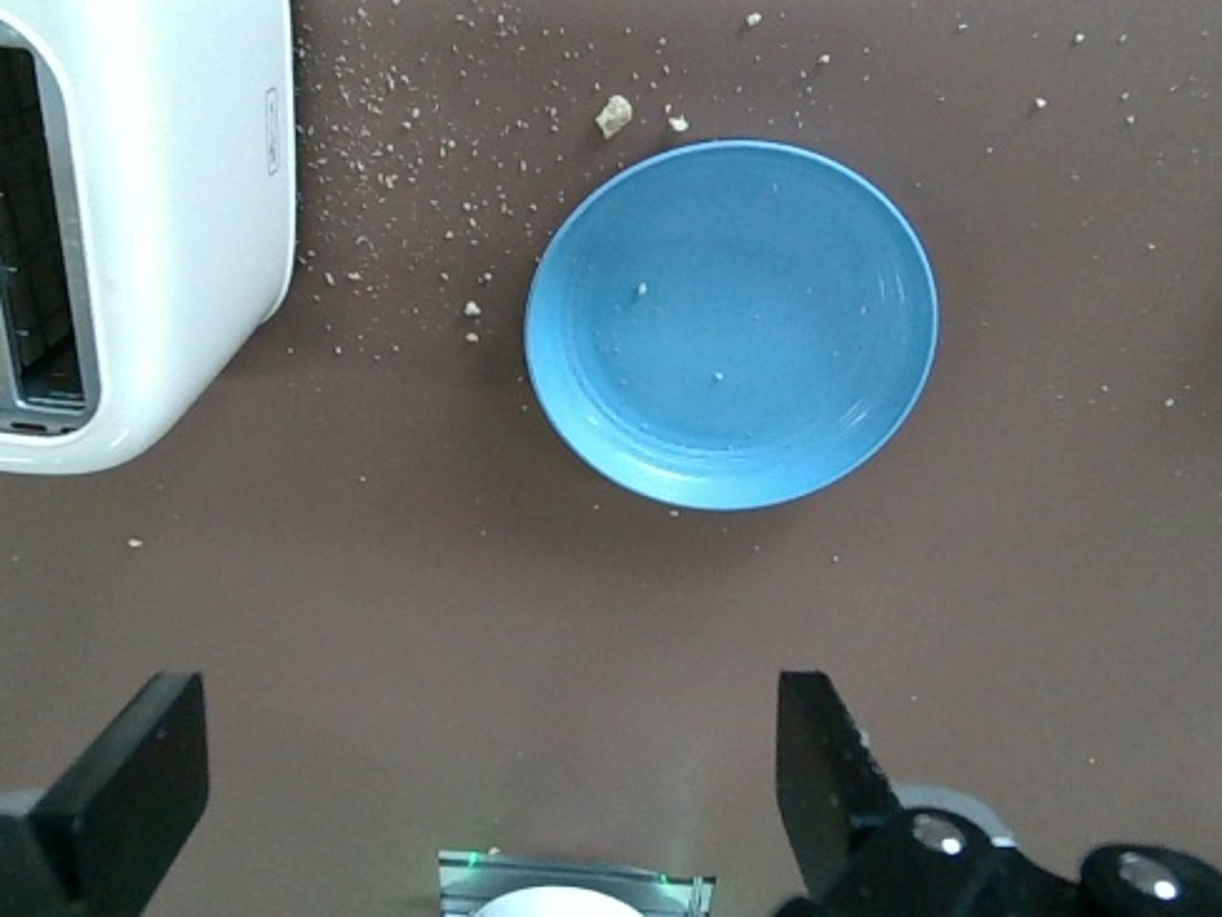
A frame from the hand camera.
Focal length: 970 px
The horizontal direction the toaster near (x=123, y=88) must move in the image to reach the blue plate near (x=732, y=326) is right.
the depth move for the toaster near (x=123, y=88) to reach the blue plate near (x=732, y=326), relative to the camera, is farther
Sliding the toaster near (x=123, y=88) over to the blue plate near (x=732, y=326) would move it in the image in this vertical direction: down.
